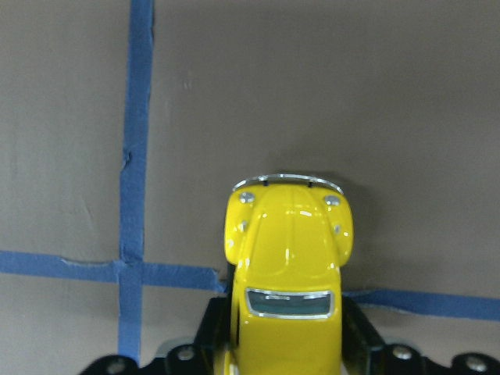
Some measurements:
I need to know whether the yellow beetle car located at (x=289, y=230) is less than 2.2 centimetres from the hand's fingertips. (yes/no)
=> No.
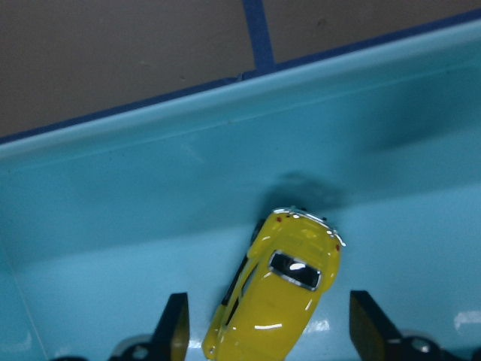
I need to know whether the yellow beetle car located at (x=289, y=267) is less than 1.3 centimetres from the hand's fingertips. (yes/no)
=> No.
